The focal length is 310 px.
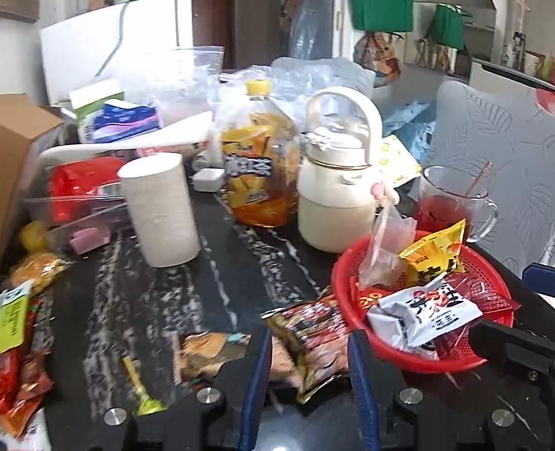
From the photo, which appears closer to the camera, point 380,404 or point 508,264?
point 380,404

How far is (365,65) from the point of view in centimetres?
180.6

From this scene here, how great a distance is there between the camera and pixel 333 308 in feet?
0.84

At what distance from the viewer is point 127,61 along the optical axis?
2.620 ft

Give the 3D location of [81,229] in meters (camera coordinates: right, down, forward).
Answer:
(-0.297, -0.002, 0.405)

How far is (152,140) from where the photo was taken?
0.42 meters

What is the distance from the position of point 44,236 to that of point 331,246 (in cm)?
43.3

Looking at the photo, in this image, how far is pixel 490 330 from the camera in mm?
106

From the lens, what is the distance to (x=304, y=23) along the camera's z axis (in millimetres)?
1878

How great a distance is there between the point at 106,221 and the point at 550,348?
0.51m

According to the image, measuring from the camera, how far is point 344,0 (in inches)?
61.21

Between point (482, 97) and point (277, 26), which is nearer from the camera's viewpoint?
point (482, 97)

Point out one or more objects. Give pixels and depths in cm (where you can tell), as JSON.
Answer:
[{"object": "yellow lollipop", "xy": [143, 388], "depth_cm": 22.7}, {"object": "seaweed packet", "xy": [212, 353], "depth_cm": 22.2}, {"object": "iced-tea bottle", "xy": [260, 168], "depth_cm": 38.6}, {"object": "clear plastic bag", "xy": [384, 244]}, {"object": "cream kettle", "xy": [339, 198], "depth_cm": 32.9}, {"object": "dark marbled desk", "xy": [217, 279], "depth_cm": 35.8}]

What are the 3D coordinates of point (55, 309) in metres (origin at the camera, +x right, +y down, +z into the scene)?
(-0.294, 0.098, 0.320)

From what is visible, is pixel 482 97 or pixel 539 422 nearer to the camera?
pixel 539 422

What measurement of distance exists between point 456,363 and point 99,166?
527mm

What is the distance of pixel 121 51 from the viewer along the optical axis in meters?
0.77

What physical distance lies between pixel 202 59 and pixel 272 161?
412 millimetres
